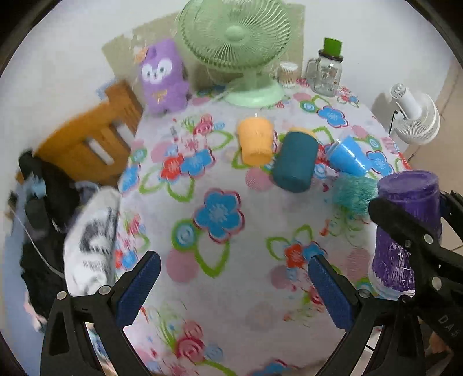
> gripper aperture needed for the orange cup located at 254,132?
60 mm
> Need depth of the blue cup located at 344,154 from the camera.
258 mm
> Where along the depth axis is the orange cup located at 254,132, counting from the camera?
290 mm
